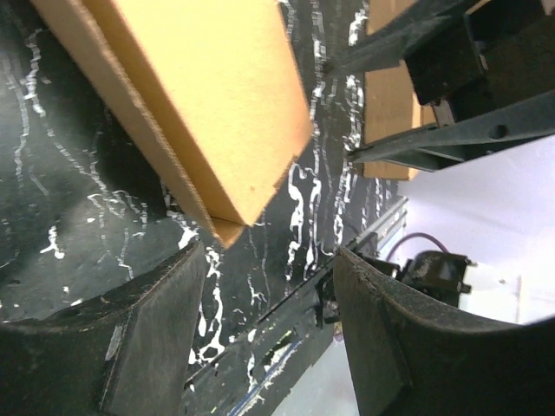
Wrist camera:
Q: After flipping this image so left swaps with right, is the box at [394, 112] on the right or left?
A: Left
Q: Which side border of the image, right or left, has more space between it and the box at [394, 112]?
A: Left
